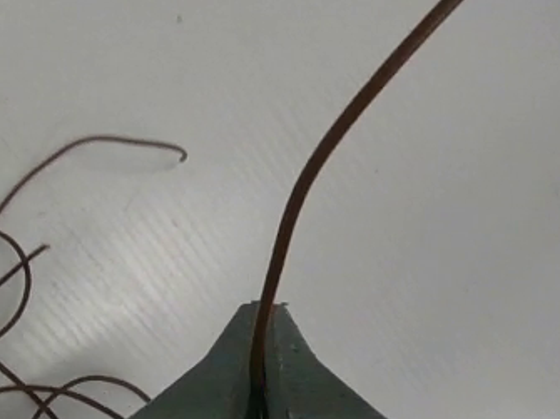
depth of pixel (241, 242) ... 0.263 meters
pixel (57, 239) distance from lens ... 0.234 meters
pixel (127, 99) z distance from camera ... 0.256 meters
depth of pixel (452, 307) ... 0.299 meters
